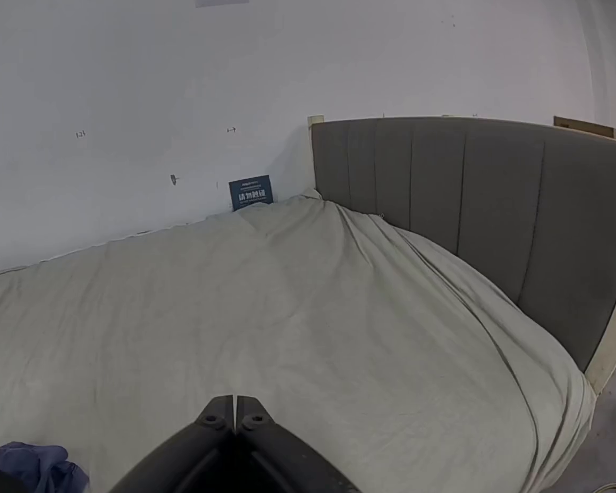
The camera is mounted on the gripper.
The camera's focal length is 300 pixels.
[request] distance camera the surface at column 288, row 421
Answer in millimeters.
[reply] 316
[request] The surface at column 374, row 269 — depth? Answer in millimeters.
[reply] 596
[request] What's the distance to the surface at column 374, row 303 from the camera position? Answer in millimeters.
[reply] 506
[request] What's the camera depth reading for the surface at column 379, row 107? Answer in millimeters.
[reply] 1356
